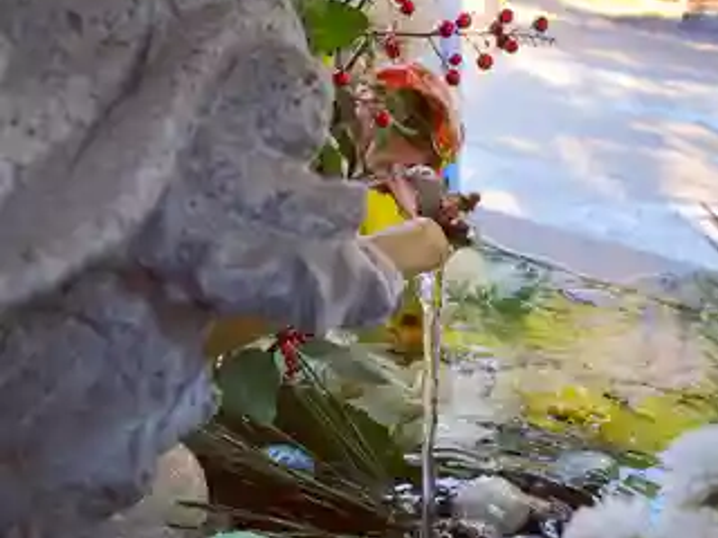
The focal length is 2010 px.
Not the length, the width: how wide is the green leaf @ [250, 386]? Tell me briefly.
34 millimetres wide.
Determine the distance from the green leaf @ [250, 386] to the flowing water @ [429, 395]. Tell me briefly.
Roughly 85 millimetres.
